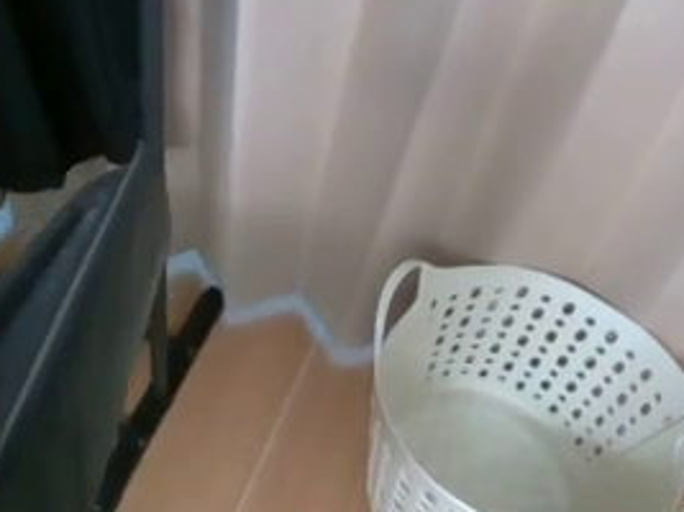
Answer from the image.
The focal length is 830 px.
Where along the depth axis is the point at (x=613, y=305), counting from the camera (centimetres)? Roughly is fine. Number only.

112

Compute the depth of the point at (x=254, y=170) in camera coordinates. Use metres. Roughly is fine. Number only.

1.17

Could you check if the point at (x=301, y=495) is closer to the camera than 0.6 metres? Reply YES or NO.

NO

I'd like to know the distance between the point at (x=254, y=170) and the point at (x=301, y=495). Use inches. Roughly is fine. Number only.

18

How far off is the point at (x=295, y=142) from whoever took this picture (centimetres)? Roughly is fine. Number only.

113

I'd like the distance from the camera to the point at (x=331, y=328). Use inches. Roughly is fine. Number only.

54

